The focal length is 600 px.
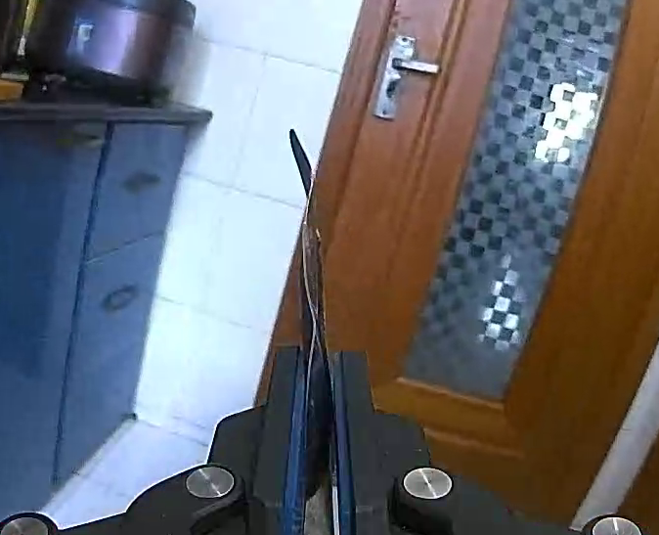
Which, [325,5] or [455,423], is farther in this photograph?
[455,423]

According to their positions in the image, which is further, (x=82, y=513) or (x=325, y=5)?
(x=325, y=5)

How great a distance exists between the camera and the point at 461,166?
124.0cm

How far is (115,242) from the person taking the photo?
3.482 ft

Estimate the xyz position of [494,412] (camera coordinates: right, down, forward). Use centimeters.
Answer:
(38.3, 34.4, 135.5)

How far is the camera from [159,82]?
104.7 cm

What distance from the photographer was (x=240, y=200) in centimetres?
131.0

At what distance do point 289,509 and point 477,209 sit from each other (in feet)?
4.045

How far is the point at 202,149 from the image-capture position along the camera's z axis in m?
1.291

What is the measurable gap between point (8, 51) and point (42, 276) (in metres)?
0.343

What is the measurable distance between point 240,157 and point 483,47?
0.574 m

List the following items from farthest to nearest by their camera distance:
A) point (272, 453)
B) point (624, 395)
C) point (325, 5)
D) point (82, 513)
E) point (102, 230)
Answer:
1. point (624, 395)
2. point (325, 5)
3. point (82, 513)
4. point (102, 230)
5. point (272, 453)

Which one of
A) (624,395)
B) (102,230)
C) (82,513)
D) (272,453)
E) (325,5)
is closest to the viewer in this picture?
(272,453)

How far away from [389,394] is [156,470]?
1.859 ft

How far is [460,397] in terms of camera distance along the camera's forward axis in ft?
4.454

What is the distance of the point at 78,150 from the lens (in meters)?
0.812

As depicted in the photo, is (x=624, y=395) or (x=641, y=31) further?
(x=624, y=395)

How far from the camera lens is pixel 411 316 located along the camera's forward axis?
132.7 centimetres

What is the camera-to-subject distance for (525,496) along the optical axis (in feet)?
4.563

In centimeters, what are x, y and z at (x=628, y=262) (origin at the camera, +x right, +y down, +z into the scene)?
(66.8, 0.1, 123.8)

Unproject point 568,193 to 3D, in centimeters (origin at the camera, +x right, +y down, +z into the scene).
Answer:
(51.8, -15.3, 123.1)

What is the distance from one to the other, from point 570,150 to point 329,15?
59.3 centimetres

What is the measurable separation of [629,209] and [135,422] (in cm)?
128.6
